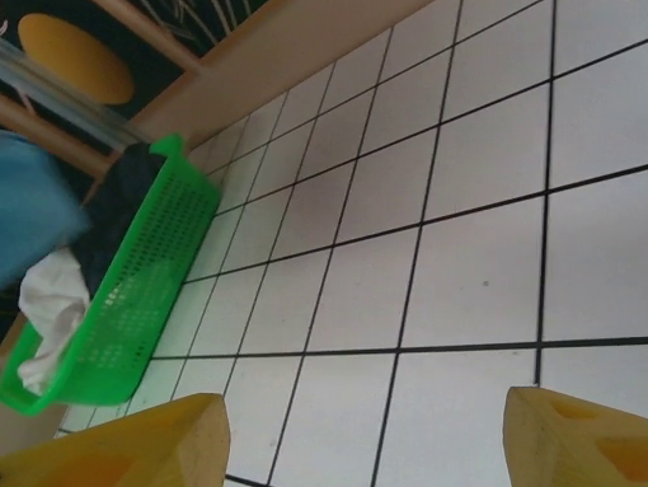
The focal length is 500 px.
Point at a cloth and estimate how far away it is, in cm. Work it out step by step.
Pixel: (112, 209)
Edges: (81, 267), (145, 145)
Size in the image = √((145 - 81)² + (267 - 145)²) = 138 px
Actual size ≈ 19.6 cm
Distance = focal length · actual size / size in the image = 500 · 19.6 / 138 = 71.0 cm
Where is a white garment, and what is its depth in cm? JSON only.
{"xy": [55, 300], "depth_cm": 70.5}
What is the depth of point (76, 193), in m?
0.84
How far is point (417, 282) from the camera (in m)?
0.36
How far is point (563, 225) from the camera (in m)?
0.29
